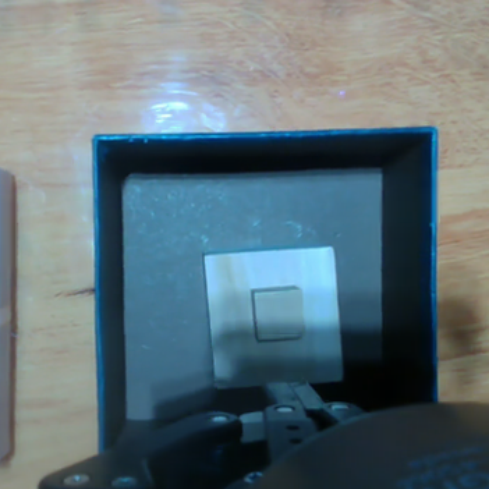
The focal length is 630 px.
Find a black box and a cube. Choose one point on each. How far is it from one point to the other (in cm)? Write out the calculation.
Black box: pixel (411, 279), depth: about 29.6 cm
Cube: pixel (276, 314), depth: about 27.6 cm
Gap across the image: about 6.8 cm
Depth gap = 29.6 - 27.6 = 2.0 cm
Straight-line distance = sqrt(gap across the image^2 + depth gap^2) = sqrt(6.8^2 + 2.0^2) = 7.1 cm
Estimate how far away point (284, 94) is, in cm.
34.6
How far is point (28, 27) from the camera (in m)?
0.349
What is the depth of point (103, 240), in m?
0.287
